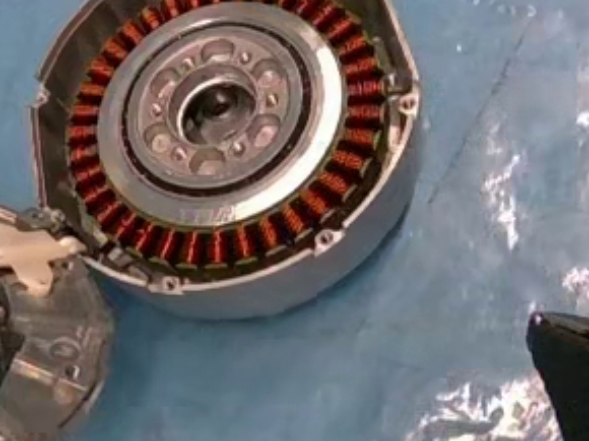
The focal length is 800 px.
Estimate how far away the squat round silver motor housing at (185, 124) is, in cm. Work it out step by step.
True size ≈ 8.4 cm
Edge pixels: (33, 124), (417, 124)
Apparent size = 417 - 33 = 384 px
Depth = focal length * true size / apparent size = 800 * 8.4 / 384 = 17.5 cm
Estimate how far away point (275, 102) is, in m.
0.169
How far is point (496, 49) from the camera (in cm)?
18.9
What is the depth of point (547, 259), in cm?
16.7
